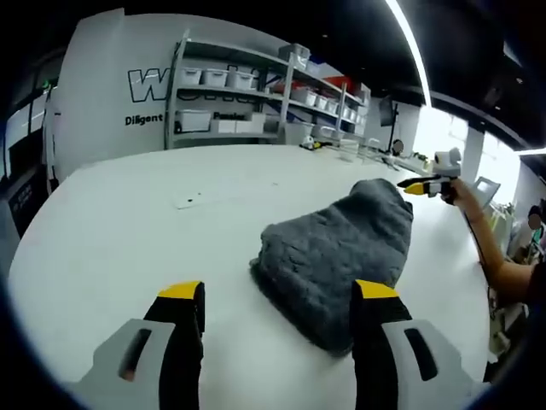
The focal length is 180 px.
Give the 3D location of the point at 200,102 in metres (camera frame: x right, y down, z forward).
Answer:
(-1.068, -1.452, 2.099)

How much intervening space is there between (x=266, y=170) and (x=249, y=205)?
25.8 cm

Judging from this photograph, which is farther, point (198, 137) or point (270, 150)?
point (198, 137)

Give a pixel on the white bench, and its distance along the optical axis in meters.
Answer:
(128, 231), 0.209 meters

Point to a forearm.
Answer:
(490, 252)

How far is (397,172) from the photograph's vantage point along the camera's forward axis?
1.087 m

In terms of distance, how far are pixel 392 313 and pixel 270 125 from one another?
295.7cm

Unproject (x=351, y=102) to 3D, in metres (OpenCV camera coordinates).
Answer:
(1.979, -2.689, 3.933)

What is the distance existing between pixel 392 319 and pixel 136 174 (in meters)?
0.612

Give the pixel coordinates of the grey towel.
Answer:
[337,252]

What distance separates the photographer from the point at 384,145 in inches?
181.77

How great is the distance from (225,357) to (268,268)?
90 mm

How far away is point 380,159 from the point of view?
4.991 ft

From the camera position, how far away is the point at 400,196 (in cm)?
35.0

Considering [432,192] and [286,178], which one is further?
[286,178]

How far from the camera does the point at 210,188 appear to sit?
0.387m

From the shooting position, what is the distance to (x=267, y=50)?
7.477 ft

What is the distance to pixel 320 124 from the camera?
3885 millimetres

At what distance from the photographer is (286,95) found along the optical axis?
2.198 metres

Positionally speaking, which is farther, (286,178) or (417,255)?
(286,178)
